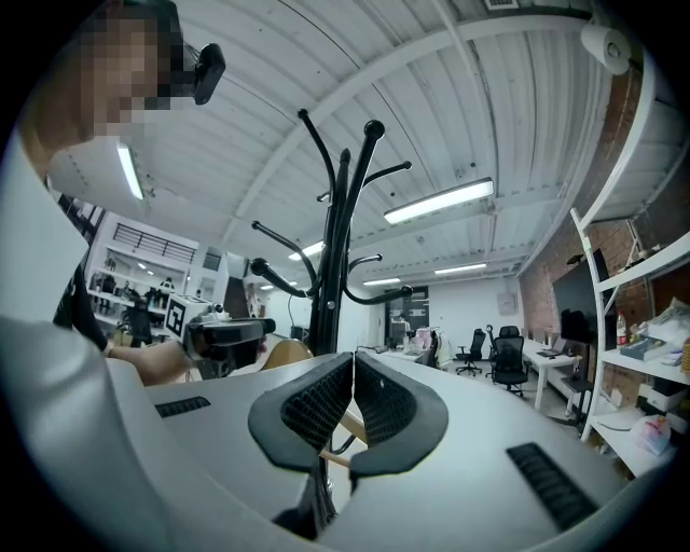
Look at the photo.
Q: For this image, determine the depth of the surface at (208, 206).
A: The z-distance from the camera to the surface at (208, 206) is 85 inches.
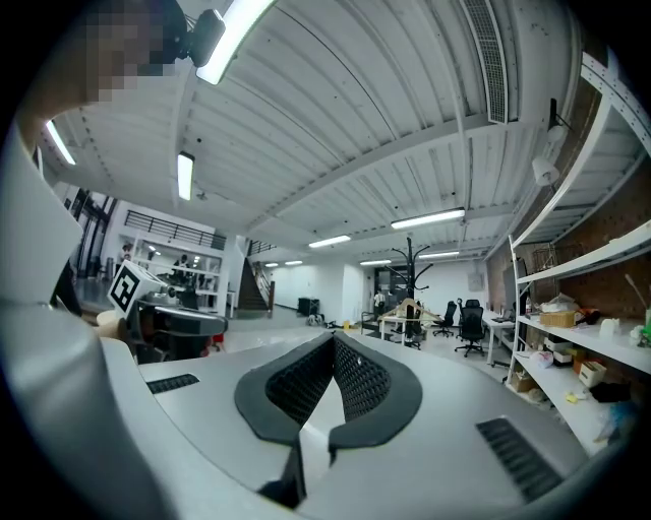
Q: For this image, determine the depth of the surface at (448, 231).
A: The z-distance from the camera to the surface at (448, 231) is 130 inches.
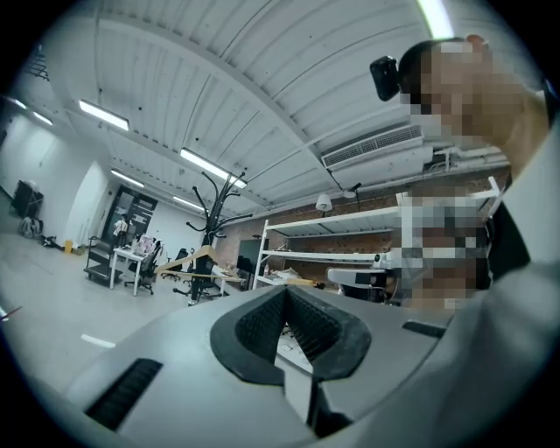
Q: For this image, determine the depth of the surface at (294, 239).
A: The z-distance from the camera to the surface at (294, 239) is 103 inches.
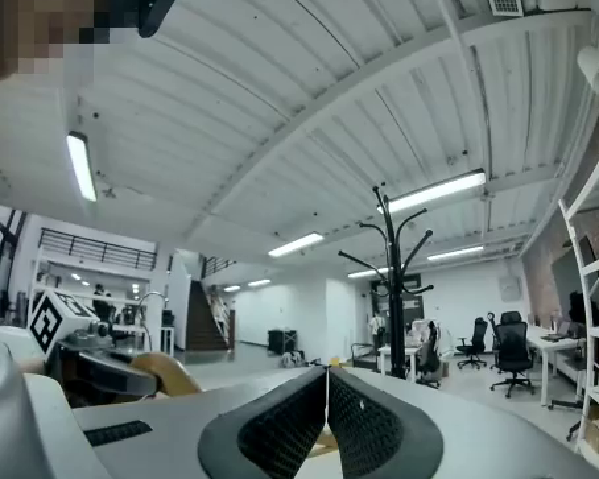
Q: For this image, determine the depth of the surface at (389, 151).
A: The z-distance from the camera to the surface at (389, 151) is 75 inches.
